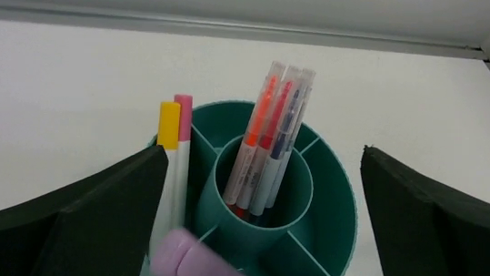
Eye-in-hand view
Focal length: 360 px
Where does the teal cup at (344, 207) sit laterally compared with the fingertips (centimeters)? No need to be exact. right 6 cm
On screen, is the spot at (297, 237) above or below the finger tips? below
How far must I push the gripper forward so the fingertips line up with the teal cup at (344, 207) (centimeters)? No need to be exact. 3 cm
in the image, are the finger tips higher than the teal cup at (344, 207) yes
